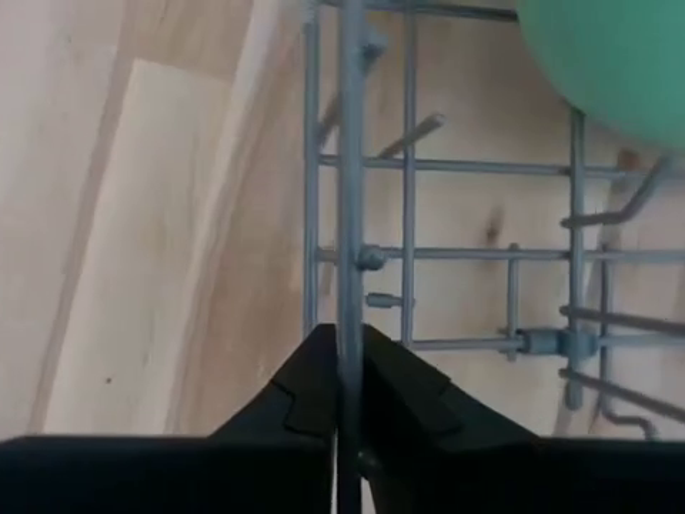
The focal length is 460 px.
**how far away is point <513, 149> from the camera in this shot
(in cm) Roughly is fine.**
21 centimetres

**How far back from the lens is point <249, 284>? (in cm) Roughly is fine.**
19 centimetres

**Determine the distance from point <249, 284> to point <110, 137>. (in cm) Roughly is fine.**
8 centimetres

